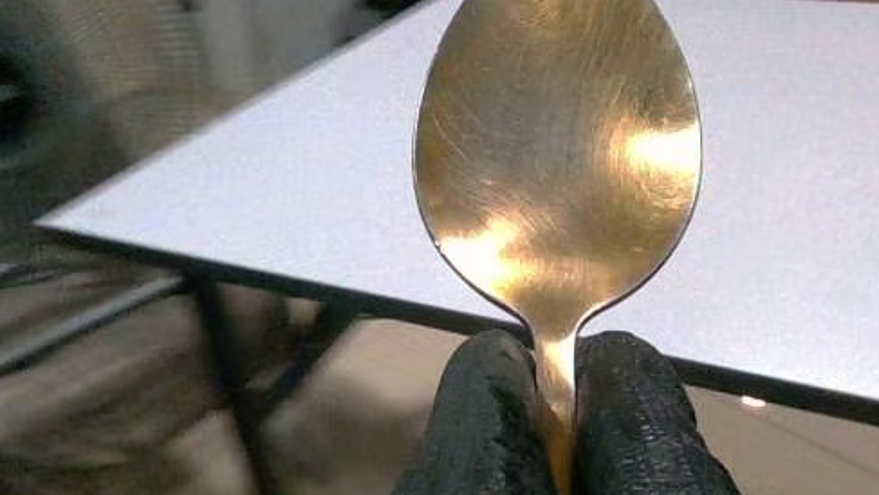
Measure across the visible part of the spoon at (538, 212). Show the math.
Actual span ≈ 4.2 cm
Endpoints: (414, 161), (662, 264)
Apparent span = √((662 - 414)² + (264 - 161)²) = 269 px
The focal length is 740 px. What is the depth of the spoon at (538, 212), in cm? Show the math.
Depth = focal length · actual span / apparent span = 740 · 4.2 / 269 = 11.6 cm
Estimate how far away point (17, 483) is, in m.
0.75
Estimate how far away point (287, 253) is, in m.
0.43
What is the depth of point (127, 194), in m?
0.51
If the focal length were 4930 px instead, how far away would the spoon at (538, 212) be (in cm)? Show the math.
Depth = focal length · actual span / apparent span = 4930 · 4.2 / 269 = 77.0 cm
